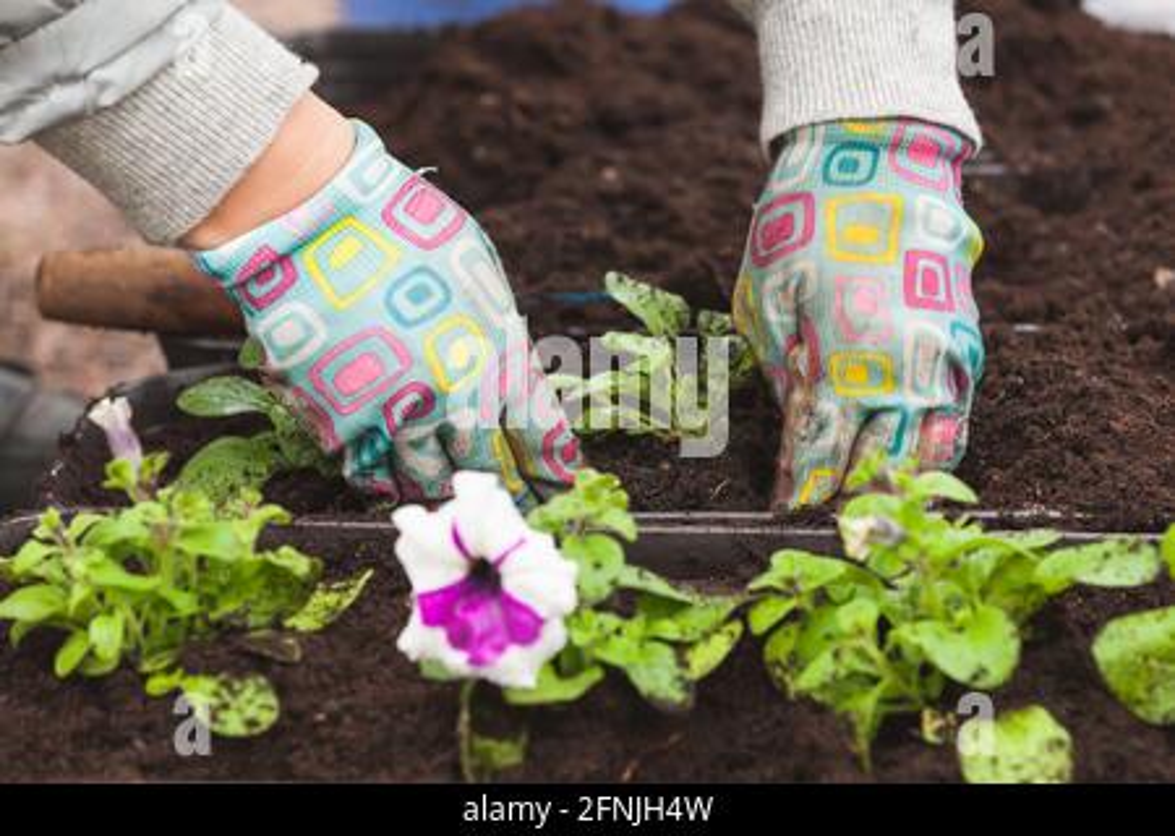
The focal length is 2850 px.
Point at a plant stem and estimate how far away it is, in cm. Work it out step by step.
Pixel: (466, 732)
Edges: (466, 683), (468, 782)
Apparent size = sqrt((468 - 466)^2 + (782 - 683)^2) = 99 px
Actual size: about 3.2 cm
Distance from the camera = focal length * actual size / apparent size = 2850 * 3.2 / 99 = 92.1 cm
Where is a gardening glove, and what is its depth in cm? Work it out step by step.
Pixel: (862, 301)
Edges: (829, 497), (870, 121)
Apparent size = sqrt((870 - 829)^2 + (497 - 121)^2) = 378 px
Actual size: about 14.5 cm
Distance from the camera = focal length * actual size / apparent size = 2850 * 14.5 / 378 = 109.3 cm
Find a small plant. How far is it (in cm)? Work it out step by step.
Pixel: (917, 602)
Edges: (766, 643), (1147, 544)
Apparent size = sqrt((1147 - 766)^2 + (643 - 544)^2) = 394 px
Actual size: about 12.8 cm
Distance from the camera = focal length * actual size / apparent size = 2850 * 12.8 / 394 = 92.6 cm
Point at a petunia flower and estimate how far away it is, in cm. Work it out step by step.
Pixel: (484, 586)
Edges: (453, 482), (523, 685)
Apparent size = sqrt((523 - 453)^2 + (685 - 482)^2) = 215 px
Actual size: about 6.8 cm
Distance from the camera = focal length * actual size / apparent size = 2850 * 6.8 / 215 = 90.1 cm
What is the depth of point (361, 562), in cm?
102.2
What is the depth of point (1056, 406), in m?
1.140
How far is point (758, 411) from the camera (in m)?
1.183
